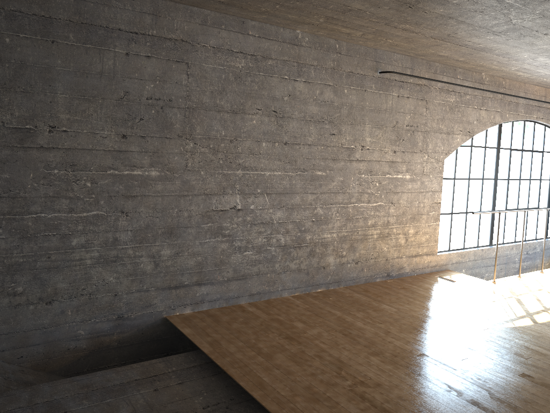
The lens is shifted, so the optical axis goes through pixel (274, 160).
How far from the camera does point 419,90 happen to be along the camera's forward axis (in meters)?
5.44

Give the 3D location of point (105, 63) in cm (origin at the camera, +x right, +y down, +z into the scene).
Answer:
(-124, -71, 347)

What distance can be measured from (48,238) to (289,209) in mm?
2097

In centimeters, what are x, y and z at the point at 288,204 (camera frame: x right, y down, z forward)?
(13, 42, 449)

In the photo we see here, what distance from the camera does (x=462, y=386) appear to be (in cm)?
300

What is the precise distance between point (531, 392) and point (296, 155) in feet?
8.42

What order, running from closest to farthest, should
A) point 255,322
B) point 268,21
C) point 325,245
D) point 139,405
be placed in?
1. point 139,405
2. point 255,322
3. point 268,21
4. point 325,245

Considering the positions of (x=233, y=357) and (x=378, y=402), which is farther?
(x=233, y=357)

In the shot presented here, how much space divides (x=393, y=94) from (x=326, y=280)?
83.7 inches

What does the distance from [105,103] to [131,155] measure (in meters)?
0.43

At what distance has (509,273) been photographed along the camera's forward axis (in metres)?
6.81

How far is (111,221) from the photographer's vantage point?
3.57m

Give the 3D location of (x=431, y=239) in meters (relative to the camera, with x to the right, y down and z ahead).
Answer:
(1.89, 0.95, 5.74)

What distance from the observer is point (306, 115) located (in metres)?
4.54

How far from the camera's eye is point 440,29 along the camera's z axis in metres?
4.07

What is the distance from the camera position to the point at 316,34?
4.51m

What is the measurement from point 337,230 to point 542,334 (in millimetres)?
1977

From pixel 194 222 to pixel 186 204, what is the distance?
168 millimetres

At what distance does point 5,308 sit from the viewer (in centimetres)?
320

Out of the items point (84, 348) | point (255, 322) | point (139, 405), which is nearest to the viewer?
point (139, 405)

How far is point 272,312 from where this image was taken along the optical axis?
4.11 metres

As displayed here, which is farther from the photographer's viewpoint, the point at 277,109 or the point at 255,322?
the point at 277,109

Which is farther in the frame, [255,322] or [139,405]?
[255,322]
